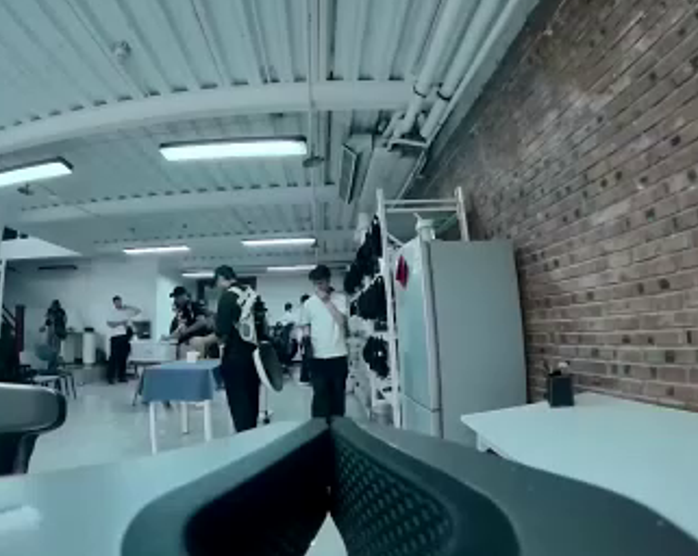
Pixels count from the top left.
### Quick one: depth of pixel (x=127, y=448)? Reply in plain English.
From where the picture was taken, pixel (x=127, y=448) is about 239.7cm away.

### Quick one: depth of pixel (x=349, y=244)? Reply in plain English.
From where the picture was taken, pixel (x=349, y=244) is about 496.5cm away.

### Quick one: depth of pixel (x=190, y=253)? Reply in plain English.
From where the picture was taken, pixel (x=190, y=253) is about 443.5cm away.

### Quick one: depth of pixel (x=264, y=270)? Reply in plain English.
From where the picture was taken, pixel (x=264, y=270) is about 483.5cm away.

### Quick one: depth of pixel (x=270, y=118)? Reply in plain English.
From where the picture was taken, pixel (x=270, y=118) is about 262.5cm away.

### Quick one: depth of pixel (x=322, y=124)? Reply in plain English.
From where the picture was taken, pixel (x=322, y=124) is about 281.8cm away.

